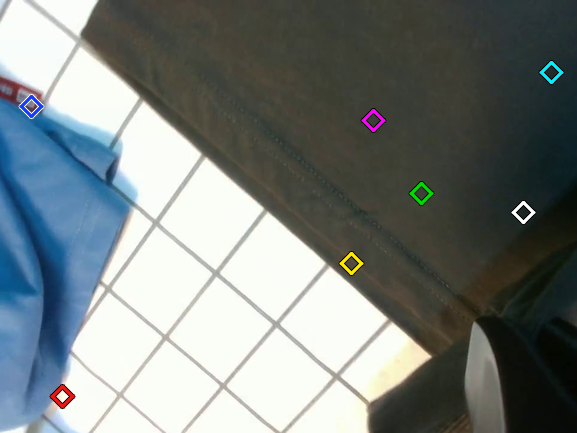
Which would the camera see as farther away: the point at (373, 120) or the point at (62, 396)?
point at (62, 396)
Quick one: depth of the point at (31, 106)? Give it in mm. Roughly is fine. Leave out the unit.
268
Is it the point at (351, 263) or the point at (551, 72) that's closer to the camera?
point at (551, 72)
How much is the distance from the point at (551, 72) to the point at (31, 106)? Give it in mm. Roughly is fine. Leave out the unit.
232
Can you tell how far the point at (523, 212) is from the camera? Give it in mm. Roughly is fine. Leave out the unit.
217
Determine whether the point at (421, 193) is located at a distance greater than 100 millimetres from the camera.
Yes.
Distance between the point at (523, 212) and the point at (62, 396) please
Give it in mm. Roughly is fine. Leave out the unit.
257
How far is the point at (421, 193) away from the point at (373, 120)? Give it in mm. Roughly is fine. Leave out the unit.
37
